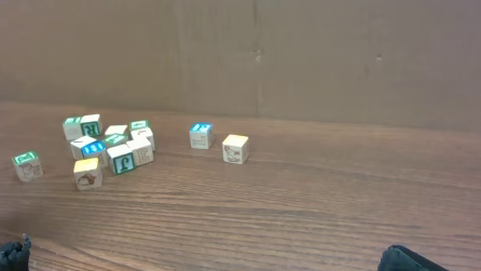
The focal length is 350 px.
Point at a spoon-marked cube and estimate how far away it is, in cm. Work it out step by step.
Position in the image: (27, 162)
Edge pixels: (23, 153), (32, 180)
Size in pixels = √((32 − 23)² + (180 − 153)²) = 28 px
Physical size ≈ 4.0 cm
Depth = focal length × physical size ÷ size in pixels = 350 × 4.0 ÷ 28 = 50.0 cm
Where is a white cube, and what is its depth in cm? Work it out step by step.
Position in the image: (235, 144)
Edge pixels: (235, 135), (235, 163)
Size in pixels = 163 − 135 = 28 px
Physical size ≈ 4.0 cm
Depth = focal length × physical size ÷ size in pixels = 350 × 4.0 ÷ 28 = 50.0 cm
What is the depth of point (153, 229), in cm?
38.9
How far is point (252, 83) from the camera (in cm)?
62.8
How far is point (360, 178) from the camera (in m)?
0.45
